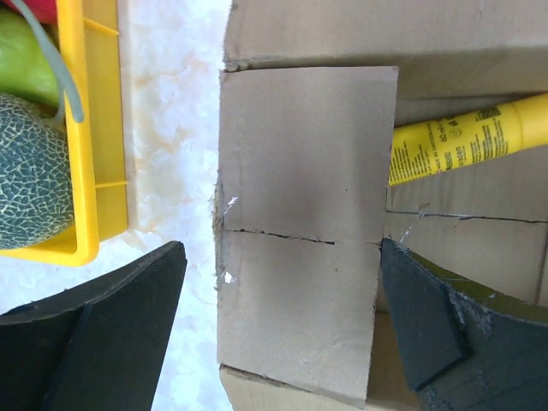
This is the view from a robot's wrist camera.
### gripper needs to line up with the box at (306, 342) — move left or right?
Right.

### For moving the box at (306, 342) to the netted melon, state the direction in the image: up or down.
Up.

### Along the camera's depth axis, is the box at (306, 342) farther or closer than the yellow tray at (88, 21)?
Closer.

